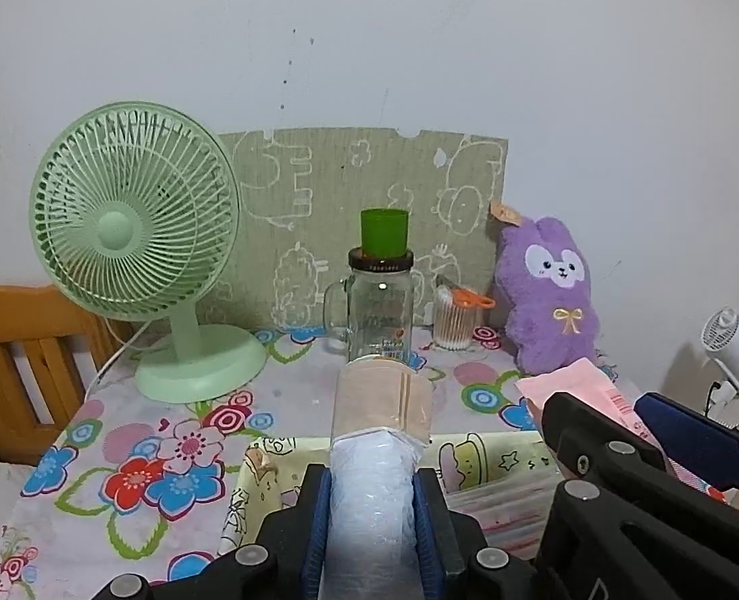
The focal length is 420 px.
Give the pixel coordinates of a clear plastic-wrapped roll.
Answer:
[379, 472]

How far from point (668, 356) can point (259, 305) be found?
30.16 inches

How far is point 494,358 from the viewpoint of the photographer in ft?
1.697

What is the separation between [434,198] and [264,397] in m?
0.336

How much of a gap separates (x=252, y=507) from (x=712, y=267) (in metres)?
0.860

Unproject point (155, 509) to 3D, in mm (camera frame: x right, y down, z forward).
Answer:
(-178, 165, 275)

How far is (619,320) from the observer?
2.084 feet

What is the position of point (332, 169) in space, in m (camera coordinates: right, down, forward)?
(-0.047, -0.172, 0.528)

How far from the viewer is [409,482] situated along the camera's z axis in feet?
0.357

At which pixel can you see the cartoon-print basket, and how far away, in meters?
(255,493), 0.202 meters

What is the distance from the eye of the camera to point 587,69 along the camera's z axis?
0.483m

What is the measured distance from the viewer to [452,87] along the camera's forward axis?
1.622 feet

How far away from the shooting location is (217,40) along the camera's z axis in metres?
0.444

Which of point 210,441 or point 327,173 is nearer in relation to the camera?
point 210,441

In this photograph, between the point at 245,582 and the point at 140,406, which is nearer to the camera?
the point at 245,582

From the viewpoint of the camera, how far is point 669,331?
652mm

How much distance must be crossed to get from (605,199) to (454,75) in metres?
0.292

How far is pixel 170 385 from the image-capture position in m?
0.425

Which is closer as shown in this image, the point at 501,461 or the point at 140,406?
the point at 501,461
